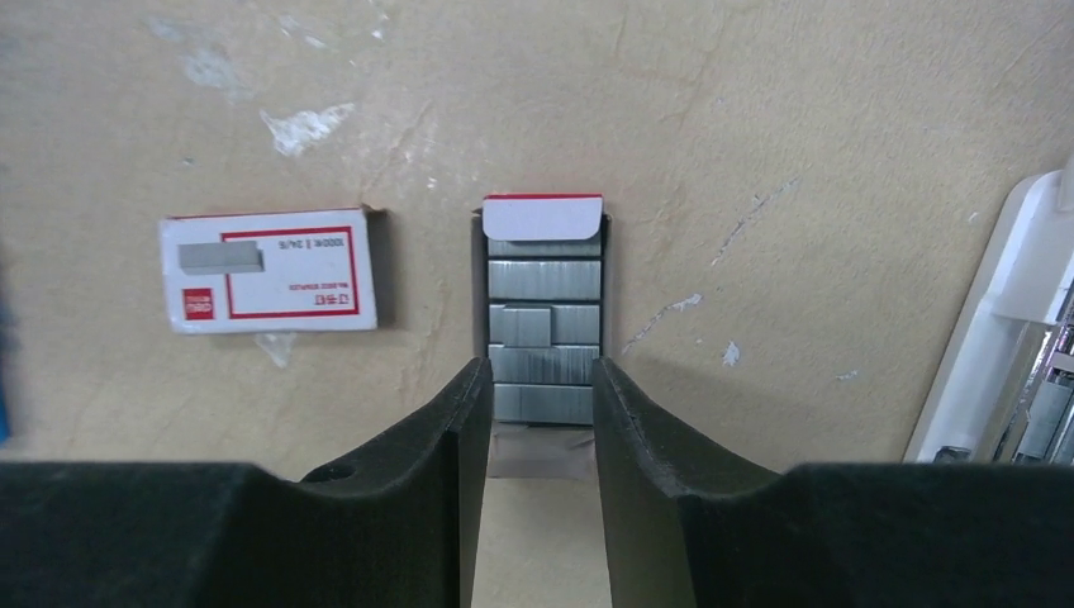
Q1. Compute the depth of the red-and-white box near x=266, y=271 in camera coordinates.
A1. 17 centimeters

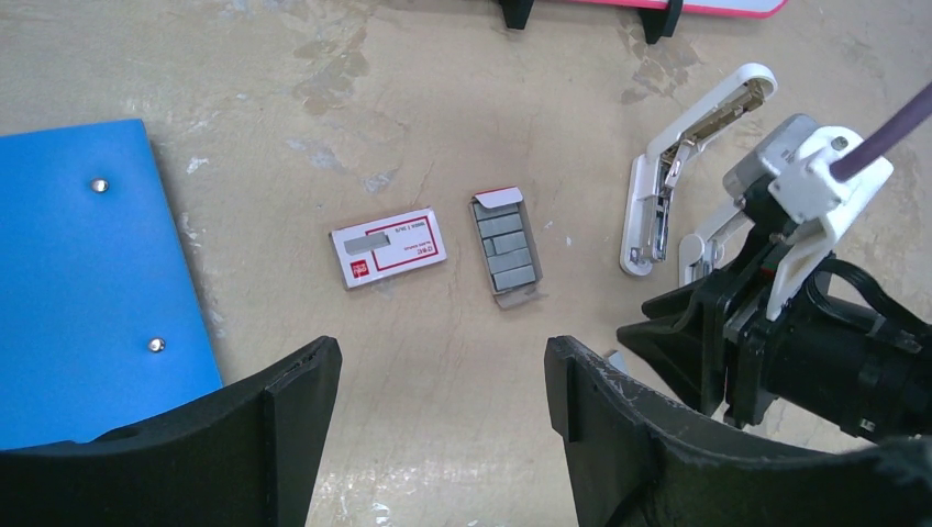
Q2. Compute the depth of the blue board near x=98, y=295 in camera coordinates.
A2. 24 centimeters

